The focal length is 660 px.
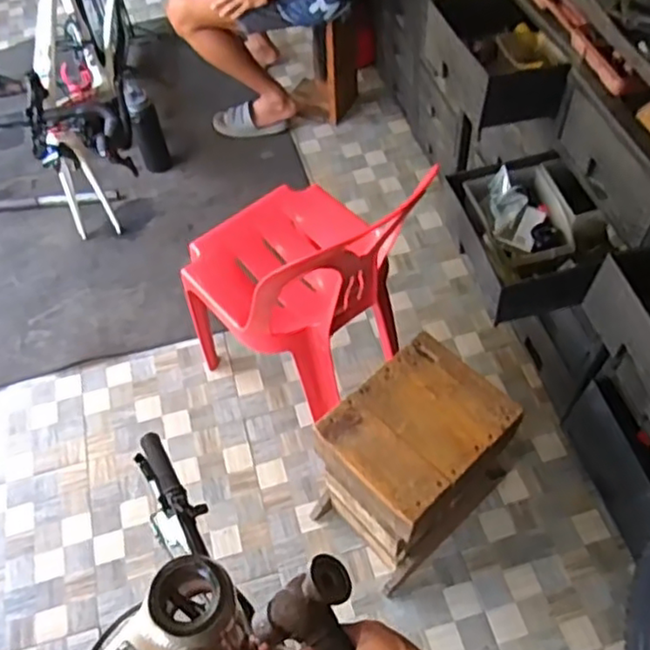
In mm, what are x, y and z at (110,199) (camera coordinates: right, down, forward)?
(-678, -398, 2087)

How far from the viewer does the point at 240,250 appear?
4.706 ft

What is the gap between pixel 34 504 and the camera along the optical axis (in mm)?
1551

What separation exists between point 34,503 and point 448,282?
1.210 meters

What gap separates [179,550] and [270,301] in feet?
1.530

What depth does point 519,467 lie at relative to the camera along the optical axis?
1552 millimetres

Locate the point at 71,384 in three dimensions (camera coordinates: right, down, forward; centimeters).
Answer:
(-66.1, 15.5, 172.0)

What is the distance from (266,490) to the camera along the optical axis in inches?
60.70

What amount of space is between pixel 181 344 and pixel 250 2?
0.982m

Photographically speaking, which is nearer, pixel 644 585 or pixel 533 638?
pixel 644 585

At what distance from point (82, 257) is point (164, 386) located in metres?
0.527

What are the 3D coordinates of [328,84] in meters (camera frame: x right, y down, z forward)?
(0.013, -0.791, 2.171)

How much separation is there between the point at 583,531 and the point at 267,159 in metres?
1.457

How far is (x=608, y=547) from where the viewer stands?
142.6cm

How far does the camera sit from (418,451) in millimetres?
1171

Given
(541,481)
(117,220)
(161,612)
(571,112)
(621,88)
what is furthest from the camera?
(117,220)

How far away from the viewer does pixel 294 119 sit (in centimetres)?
229.0

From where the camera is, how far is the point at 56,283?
1918mm

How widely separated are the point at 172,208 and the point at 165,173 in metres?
0.188

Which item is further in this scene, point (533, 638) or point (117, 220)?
point (117, 220)

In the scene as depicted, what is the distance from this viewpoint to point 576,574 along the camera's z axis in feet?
4.569

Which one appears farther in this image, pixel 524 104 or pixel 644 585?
pixel 524 104

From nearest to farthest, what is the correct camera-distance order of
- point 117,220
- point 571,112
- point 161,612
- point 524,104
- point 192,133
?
point 161,612 < point 571,112 < point 524,104 < point 117,220 < point 192,133
